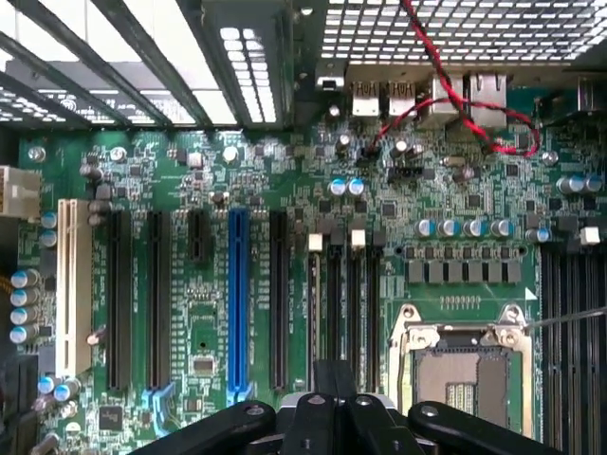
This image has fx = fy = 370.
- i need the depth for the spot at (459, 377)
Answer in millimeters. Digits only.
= 194
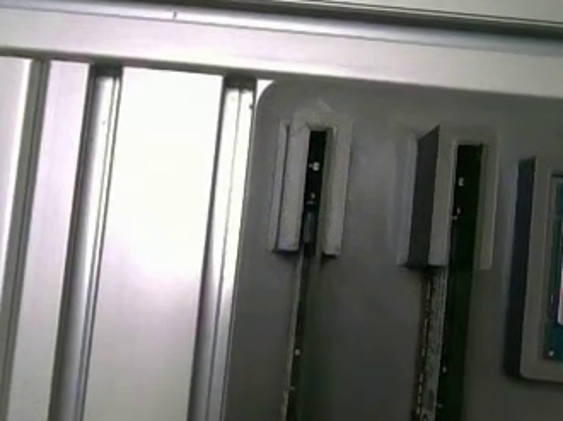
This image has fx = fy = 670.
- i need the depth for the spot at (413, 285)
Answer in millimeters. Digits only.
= 186
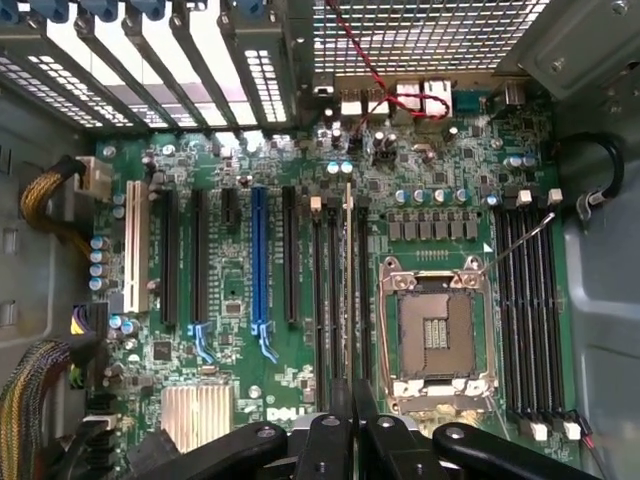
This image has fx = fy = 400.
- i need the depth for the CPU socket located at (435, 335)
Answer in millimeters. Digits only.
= 261
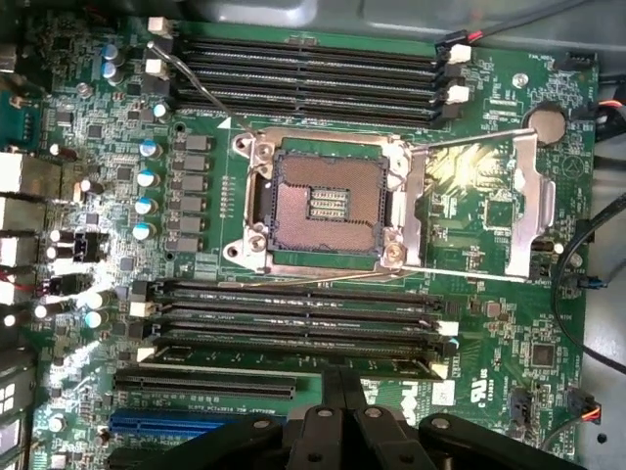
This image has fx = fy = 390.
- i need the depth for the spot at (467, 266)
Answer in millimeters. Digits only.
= 204
